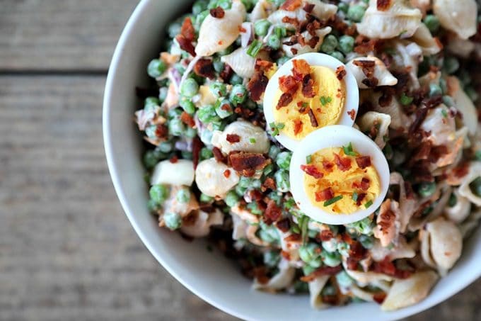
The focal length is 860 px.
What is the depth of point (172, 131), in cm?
39.4
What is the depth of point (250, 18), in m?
0.390
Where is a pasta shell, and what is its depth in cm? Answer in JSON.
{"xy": [245, 138], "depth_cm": 37.1}
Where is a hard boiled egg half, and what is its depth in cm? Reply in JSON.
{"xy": [338, 175], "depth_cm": 36.3}
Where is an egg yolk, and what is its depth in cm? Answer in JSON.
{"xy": [341, 181], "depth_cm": 36.4}
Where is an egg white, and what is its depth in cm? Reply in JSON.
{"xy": [336, 142], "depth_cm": 35.6}
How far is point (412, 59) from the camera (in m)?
0.387
